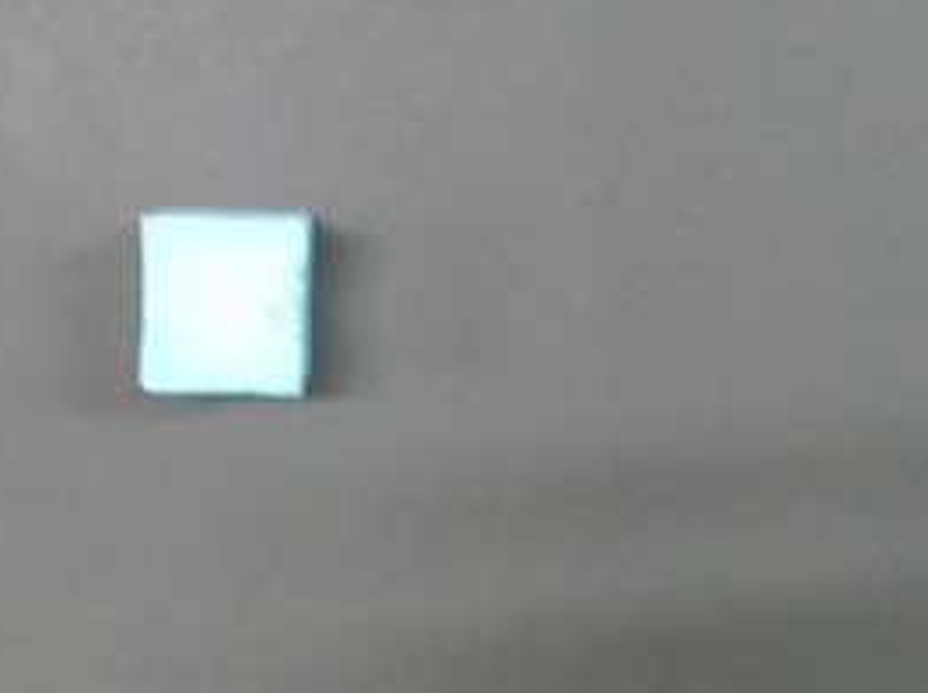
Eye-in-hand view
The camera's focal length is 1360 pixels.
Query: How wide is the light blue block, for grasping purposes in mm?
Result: Close to 60 mm.
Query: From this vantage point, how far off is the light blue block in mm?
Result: The light blue block sits about 496 mm away.
